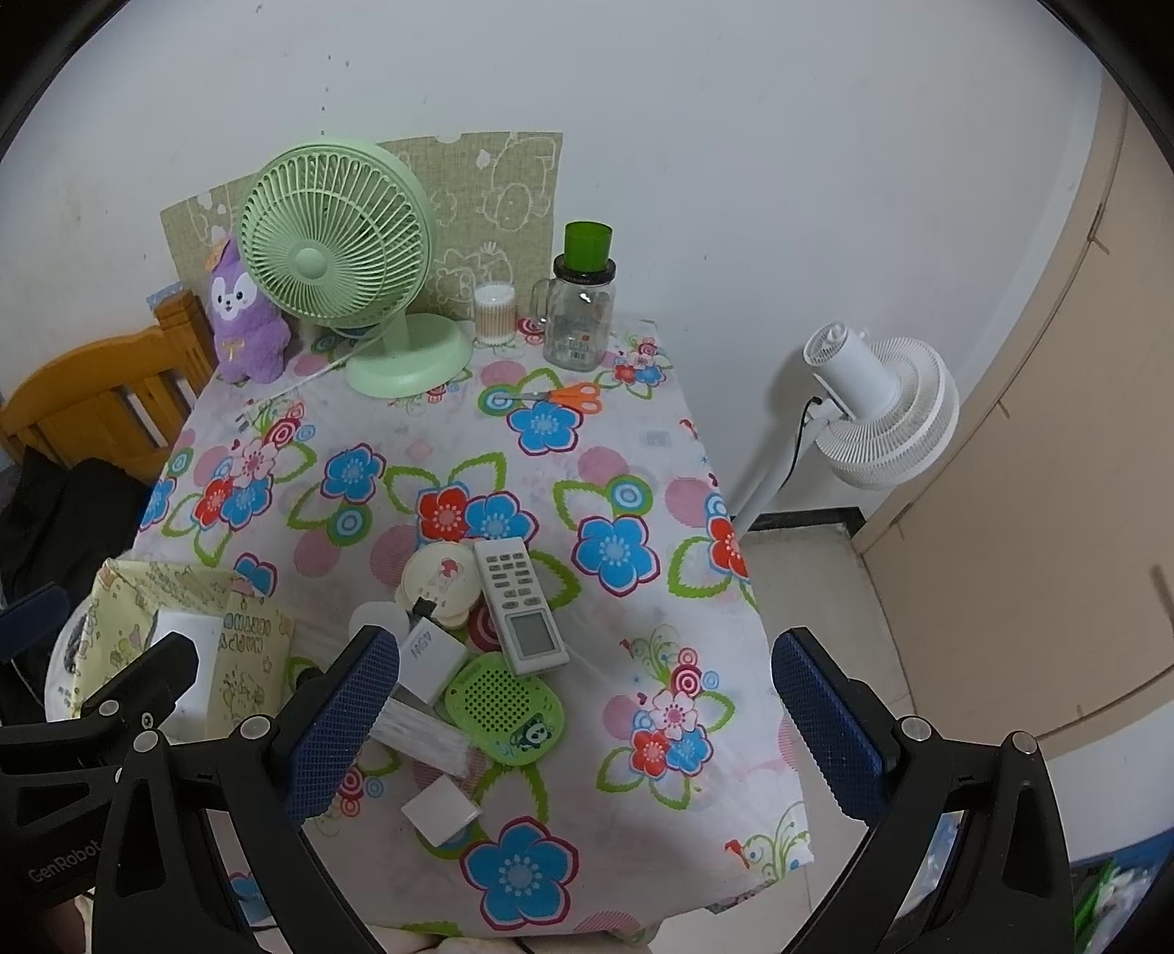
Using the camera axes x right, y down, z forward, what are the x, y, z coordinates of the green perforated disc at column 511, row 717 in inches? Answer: (-2.2, 6.5, 12.4)
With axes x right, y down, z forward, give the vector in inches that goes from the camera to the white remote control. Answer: (-1.5, 4.3, 13.2)
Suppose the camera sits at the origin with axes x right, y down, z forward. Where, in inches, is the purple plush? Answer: (-17.7, -9.0, 18.0)
